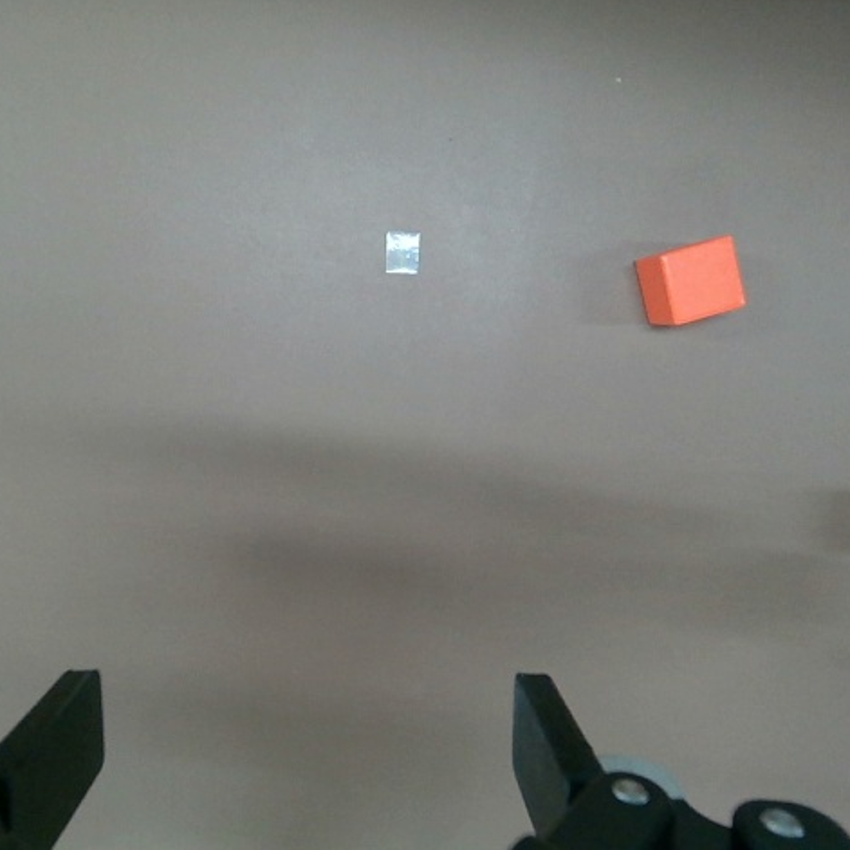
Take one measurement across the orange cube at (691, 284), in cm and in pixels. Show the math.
Actual size ≈ 4.9 cm
Edges: (682, 248), (700, 318)
Size in pixels = sqrt((700 - 682)^2 + (318 - 248)^2) = 72 px
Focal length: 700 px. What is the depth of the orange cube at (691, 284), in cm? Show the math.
Distance from the camera = focal length * actual size / size in pixels = 700 * 4.9 / 72 = 47.6 cm
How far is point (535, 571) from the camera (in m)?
0.553
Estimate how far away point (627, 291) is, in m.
0.519
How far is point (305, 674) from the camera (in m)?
0.573
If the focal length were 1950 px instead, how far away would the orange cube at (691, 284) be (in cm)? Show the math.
Distance from the camera = focal length * actual size / size in pixels = 1950 * 4.9 / 72 = 132.7 cm
